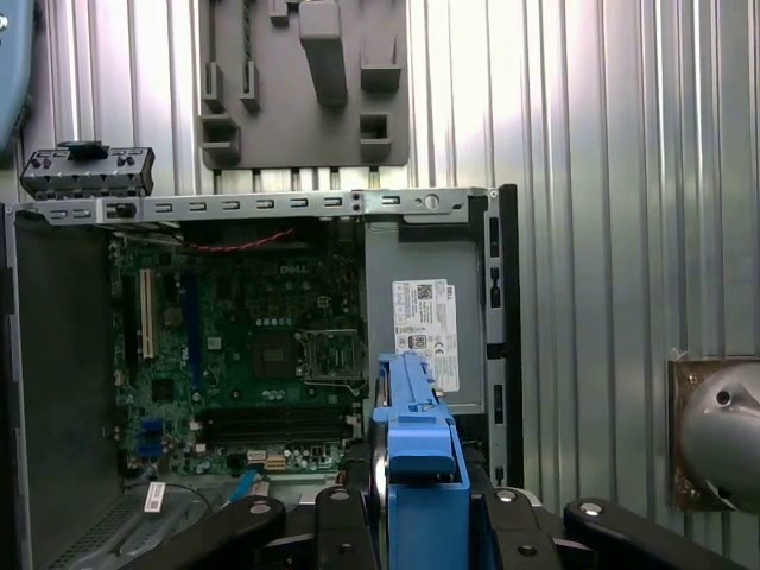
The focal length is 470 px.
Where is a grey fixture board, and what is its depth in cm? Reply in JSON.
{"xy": [336, 83], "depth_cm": 42.0}
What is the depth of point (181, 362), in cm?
45.4
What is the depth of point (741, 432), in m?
0.425
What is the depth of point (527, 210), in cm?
47.9
